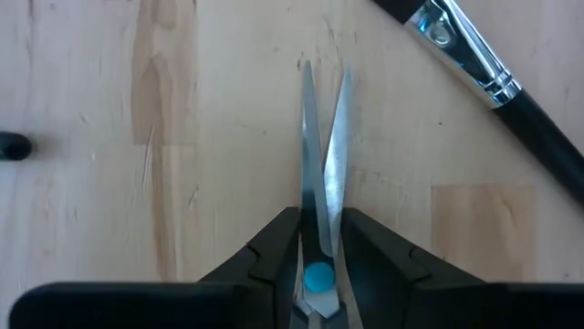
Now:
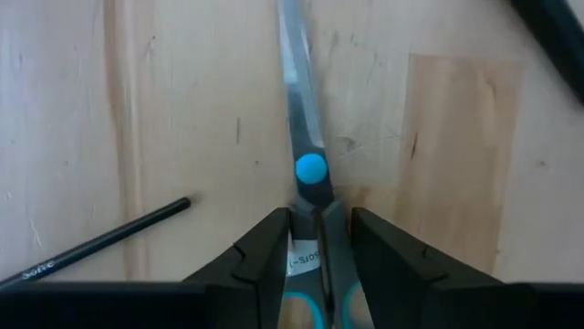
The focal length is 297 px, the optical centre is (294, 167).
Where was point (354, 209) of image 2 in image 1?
on the gripper
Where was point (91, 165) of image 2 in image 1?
hidden
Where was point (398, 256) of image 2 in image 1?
on the gripper
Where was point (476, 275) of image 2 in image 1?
on the gripper
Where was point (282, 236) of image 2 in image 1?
on the gripper
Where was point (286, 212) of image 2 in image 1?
on the gripper
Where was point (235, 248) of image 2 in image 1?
on the gripper
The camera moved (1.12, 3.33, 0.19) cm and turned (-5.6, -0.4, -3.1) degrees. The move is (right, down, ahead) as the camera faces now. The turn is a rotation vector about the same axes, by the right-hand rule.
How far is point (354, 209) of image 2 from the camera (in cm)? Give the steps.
Match in image 1: it moves with the camera, so can't triangulate
Estimated depth ≈ 10.5 cm
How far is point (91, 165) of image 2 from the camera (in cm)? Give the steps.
Match in image 1: hidden, so can't triangulate
Estimated depth ≈ 10.2 cm
